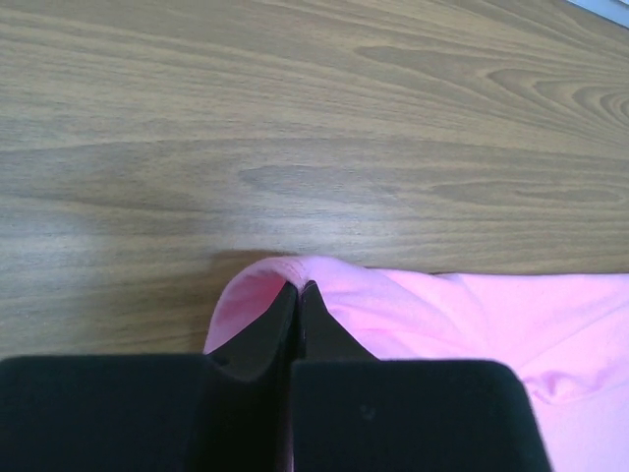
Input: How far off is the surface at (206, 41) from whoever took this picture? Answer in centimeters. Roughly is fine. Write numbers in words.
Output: seventeen centimetres
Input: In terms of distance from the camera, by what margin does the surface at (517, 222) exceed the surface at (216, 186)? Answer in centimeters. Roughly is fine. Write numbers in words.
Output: nine centimetres
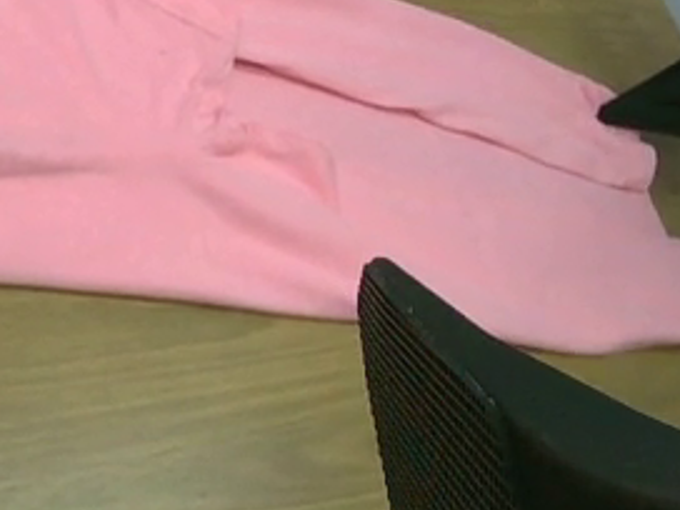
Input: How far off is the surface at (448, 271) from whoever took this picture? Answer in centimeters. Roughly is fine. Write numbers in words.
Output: fifty-seven centimetres
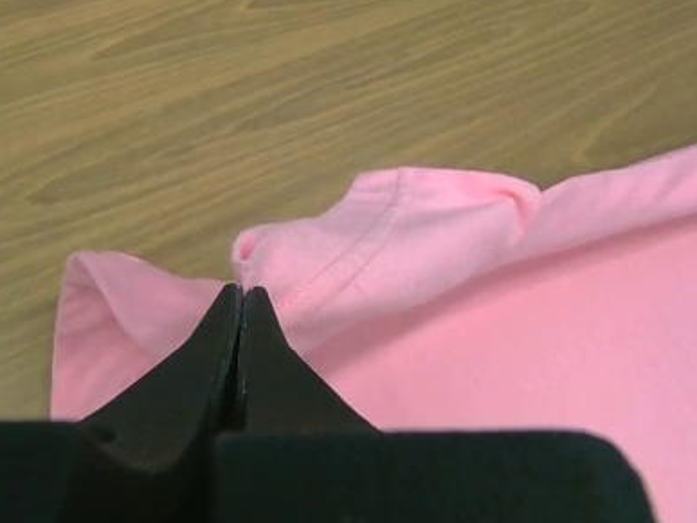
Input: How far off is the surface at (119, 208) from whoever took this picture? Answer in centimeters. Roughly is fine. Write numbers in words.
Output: thirty-four centimetres
